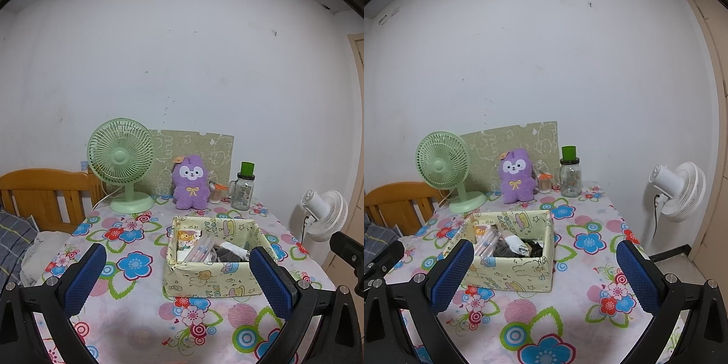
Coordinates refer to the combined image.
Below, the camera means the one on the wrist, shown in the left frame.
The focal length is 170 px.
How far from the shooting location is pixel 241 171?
63.5 centimetres

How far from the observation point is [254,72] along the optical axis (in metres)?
0.63

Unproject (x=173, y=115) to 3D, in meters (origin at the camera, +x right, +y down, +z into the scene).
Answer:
(-0.032, -0.275, 0.675)

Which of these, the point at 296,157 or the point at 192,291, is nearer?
the point at 192,291

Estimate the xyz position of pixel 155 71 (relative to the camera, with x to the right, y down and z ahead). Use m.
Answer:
(-0.108, -0.467, 0.609)

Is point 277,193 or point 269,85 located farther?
point 277,193

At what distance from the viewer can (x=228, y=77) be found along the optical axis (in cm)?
63.2

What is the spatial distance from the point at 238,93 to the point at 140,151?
49.9 centimetres

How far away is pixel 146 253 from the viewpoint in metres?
0.39

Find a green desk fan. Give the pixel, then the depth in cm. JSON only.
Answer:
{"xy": [122, 168], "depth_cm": 49.5}

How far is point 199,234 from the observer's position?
35.6cm

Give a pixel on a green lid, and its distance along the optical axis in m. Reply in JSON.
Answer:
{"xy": [247, 169], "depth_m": 0.619}

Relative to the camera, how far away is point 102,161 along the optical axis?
483 millimetres

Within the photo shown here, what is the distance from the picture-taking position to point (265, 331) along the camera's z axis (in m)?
0.18

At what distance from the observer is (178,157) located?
28.44 inches

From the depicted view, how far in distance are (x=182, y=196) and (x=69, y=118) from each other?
0.62 meters

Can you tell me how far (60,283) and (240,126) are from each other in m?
0.78

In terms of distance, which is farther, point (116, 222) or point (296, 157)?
point (296, 157)

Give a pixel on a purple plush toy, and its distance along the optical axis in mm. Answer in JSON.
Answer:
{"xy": [191, 186], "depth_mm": 635}

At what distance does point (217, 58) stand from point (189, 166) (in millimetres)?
510

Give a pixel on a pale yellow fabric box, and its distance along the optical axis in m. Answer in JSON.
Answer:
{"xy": [213, 257], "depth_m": 0.297}
